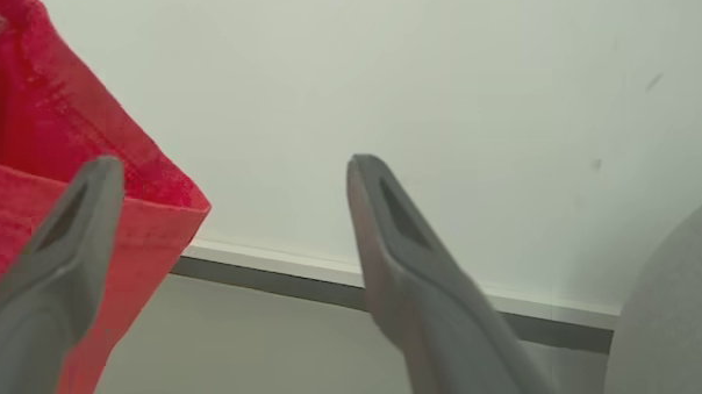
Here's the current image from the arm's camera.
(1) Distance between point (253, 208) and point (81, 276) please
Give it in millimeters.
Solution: Around 664 mm.
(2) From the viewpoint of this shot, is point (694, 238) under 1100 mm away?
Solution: Yes.
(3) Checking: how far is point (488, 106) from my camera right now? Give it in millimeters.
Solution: Somewhere near 617 mm.
